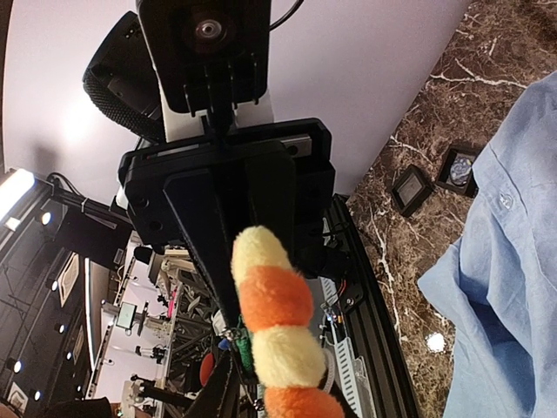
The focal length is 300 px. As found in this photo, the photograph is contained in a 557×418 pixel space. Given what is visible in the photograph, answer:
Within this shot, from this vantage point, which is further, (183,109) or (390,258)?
(390,258)

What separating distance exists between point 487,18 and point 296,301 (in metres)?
0.628

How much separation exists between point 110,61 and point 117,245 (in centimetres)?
85.3

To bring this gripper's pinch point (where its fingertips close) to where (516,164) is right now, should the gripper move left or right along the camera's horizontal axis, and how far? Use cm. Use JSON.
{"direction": "right", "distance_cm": 19.8}

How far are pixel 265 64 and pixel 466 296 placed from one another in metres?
0.291

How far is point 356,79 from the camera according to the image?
1.805ft

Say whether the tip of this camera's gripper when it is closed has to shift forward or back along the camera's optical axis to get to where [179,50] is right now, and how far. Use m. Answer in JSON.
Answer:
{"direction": "back", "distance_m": 0.020}

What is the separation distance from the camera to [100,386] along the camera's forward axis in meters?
2.485

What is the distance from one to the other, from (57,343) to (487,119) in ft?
18.579

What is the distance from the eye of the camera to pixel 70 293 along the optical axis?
431.8 cm

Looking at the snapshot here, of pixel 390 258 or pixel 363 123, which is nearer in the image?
pixel 390 258

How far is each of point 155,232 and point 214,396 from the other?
0.297ft

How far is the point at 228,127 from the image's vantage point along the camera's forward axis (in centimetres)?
12.6

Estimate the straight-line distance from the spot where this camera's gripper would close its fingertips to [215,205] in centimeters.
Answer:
5.8

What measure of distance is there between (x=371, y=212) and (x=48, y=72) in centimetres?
78.9

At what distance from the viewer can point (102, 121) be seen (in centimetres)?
59.4

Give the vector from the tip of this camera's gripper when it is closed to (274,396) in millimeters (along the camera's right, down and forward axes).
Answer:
(0, -14, -41)

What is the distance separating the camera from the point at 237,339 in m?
0.078

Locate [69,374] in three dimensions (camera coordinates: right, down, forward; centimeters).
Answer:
(-340.3, 278.2, 371.2)

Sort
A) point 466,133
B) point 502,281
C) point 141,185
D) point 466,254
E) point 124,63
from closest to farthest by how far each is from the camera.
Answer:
point 141,185 → point 124,63 → point 502,281 → point 466,254 → point 466,133

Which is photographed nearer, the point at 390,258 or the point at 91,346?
the point at 390,258

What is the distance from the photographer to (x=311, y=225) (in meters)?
0.157

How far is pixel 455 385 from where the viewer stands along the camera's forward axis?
0.272m

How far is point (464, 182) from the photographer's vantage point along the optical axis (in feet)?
1.195

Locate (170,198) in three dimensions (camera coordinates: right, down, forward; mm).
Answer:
(-38, -4, 109)

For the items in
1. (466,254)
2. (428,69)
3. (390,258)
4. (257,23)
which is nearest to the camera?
(257,23)

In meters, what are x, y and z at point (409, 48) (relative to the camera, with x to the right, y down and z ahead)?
(0.283, -0.328, 0.502)
